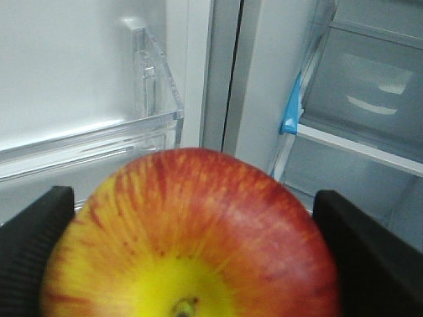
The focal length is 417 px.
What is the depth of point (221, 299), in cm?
8.7
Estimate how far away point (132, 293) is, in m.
0.085
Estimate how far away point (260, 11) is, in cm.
34.5
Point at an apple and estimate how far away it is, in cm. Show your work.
Position in the image: (193, 250)
Edges: (61, 238), (322, 238)
Size in the image = 322 - 61 = 261 px
Physical size ≈ 5.9 cm
Distance = focal length × physical size / size in the image = 417 × 5.9 / 261 = 9.4 cm
